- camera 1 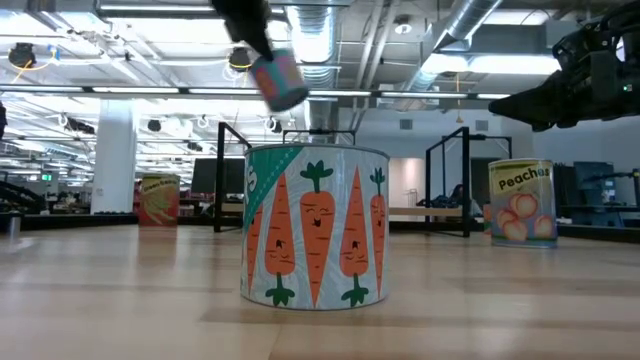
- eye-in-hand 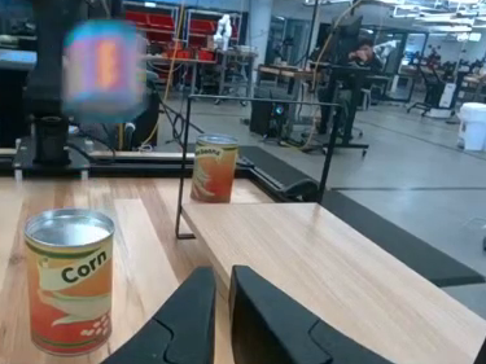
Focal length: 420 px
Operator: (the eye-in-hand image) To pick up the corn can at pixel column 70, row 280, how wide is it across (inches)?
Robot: 2.5 inches.
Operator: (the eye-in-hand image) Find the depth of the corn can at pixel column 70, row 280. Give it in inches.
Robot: 12.0 inches.
